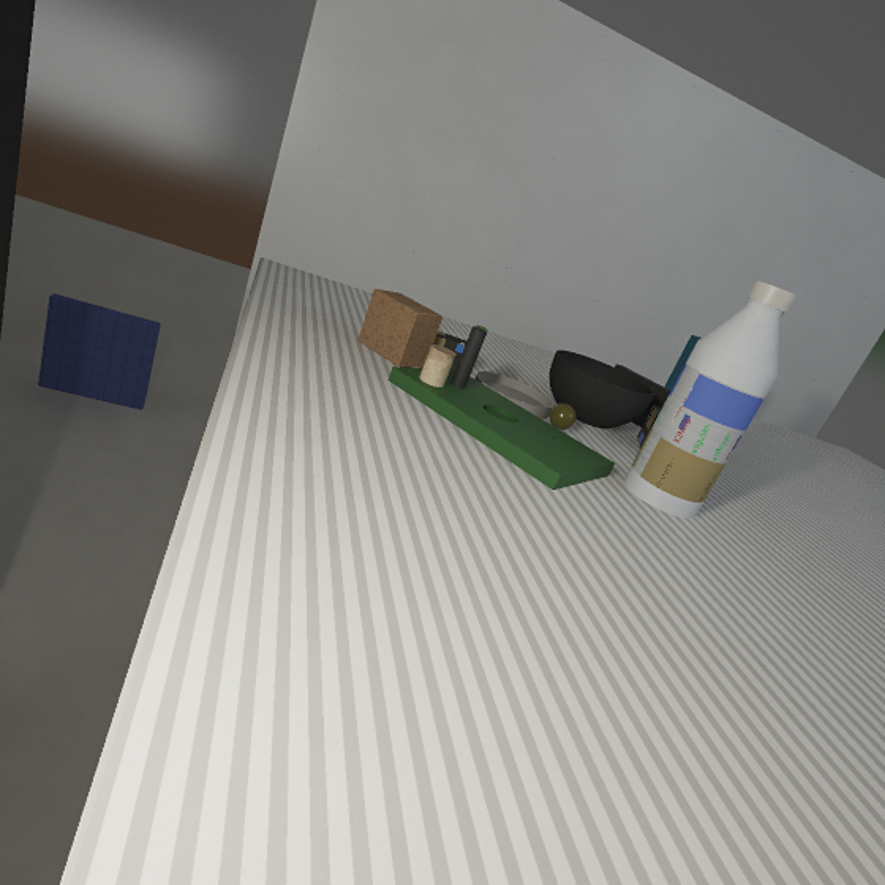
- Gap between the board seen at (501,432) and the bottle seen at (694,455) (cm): 1.4
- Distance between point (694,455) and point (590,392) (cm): 16.1
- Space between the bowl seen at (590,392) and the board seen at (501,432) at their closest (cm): 8.4
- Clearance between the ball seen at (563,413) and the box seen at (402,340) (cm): 13.1
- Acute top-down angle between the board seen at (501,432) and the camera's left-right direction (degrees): 42
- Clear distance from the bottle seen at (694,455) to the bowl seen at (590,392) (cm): 9.0
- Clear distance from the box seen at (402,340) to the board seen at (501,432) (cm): 3.0
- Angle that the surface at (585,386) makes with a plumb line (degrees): 7
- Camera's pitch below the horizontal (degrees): 20
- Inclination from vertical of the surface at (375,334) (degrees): 0
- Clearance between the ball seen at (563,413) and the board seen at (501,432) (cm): 3.1
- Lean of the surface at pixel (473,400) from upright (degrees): 90
